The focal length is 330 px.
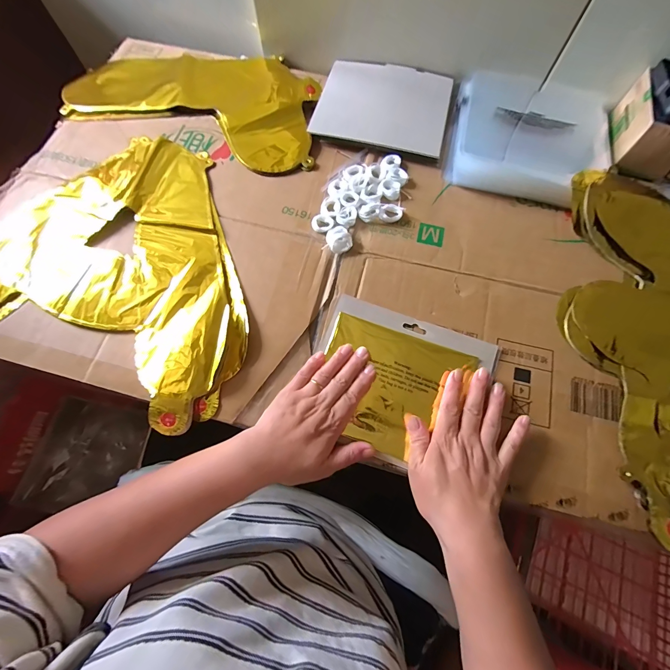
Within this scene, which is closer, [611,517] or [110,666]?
[110,666]

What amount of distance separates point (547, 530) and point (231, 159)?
903 mm

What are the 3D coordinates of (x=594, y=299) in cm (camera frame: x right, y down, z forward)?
(31.9, -4.4, 40.1)

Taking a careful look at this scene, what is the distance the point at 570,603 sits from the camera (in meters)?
0.635

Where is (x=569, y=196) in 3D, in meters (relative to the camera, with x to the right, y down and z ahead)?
(0.312, -0.184, 0.434)

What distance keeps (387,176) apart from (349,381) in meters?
0.302

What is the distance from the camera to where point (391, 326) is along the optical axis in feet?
1.282

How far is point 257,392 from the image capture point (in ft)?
1.209

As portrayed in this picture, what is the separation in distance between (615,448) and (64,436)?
3.329ft

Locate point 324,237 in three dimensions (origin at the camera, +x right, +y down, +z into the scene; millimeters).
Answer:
(-13, -129, 433)

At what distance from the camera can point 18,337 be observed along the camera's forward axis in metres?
0.391

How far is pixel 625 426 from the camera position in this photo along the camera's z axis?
35.2 centimetres

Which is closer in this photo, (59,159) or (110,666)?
(110,666)

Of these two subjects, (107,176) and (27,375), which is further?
(27,375)

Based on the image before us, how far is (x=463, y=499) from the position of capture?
29.7cm

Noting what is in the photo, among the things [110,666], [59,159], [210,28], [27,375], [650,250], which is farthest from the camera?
[210,28]

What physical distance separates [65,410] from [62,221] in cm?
54.2

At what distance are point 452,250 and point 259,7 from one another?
1.624ft

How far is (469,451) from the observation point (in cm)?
32.1

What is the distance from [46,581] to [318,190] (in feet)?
1.573

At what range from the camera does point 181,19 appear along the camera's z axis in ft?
3.260

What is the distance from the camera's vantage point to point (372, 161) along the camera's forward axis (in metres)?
0.479

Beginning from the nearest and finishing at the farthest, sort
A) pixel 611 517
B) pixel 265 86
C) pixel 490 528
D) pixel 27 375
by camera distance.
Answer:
pixel 490 528
pixel 611 517
pixel 265 86
pixel 27 375
